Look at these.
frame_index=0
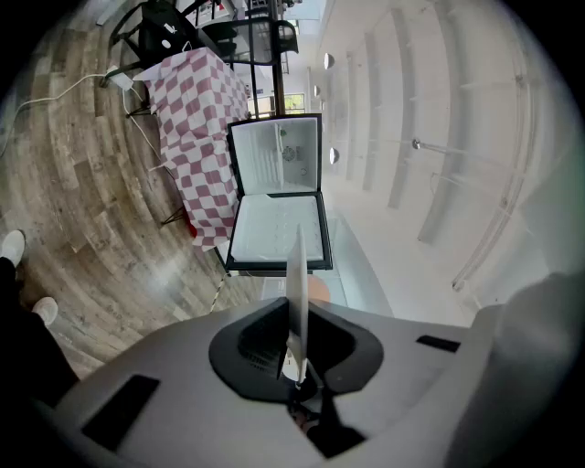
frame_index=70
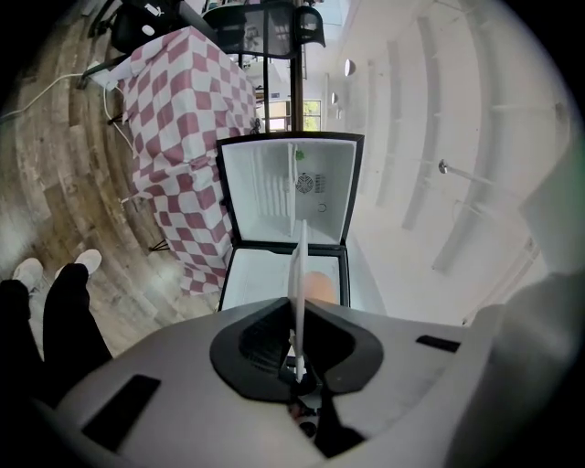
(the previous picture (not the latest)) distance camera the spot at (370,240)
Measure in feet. Roughly 8.4 feet from the viewpoint.
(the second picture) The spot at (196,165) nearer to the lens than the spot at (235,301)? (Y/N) Y
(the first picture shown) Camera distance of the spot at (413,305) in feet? 5.0 feet.
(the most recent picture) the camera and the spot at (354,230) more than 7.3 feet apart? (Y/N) Y
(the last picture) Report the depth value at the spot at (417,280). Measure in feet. I'd say 6.1 feet.
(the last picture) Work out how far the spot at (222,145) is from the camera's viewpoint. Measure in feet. The depth is 1.2 feet.
